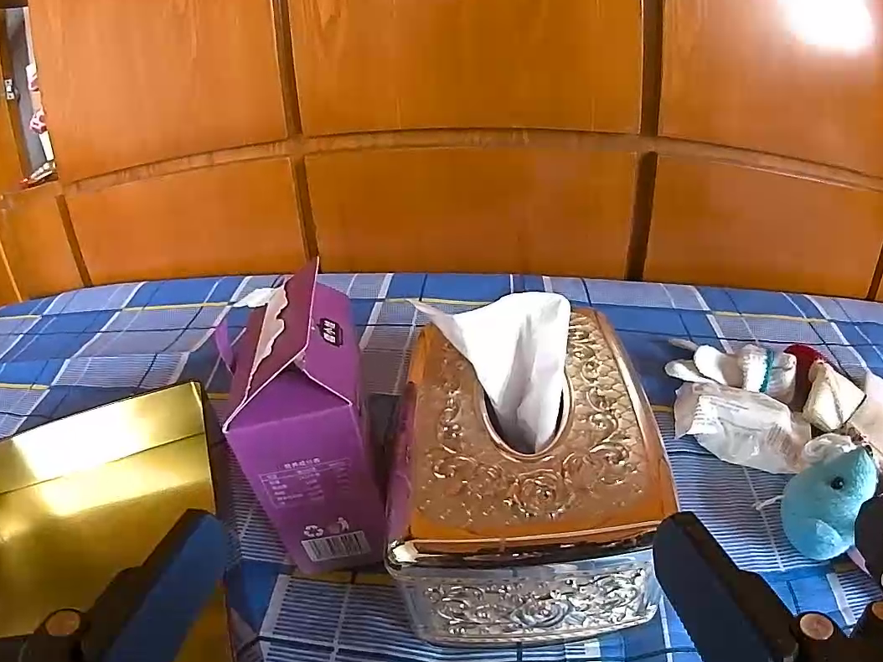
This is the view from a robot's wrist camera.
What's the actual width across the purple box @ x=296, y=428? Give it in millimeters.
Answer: Around 63 millimeters, I'd say.
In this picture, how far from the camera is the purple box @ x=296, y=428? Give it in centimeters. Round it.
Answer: 21 centimeters, roughly.
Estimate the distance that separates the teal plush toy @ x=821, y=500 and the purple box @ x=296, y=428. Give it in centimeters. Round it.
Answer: roughly 29 centimeters
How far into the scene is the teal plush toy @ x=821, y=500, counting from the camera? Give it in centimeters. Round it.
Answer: The depth is 23 centimeters.
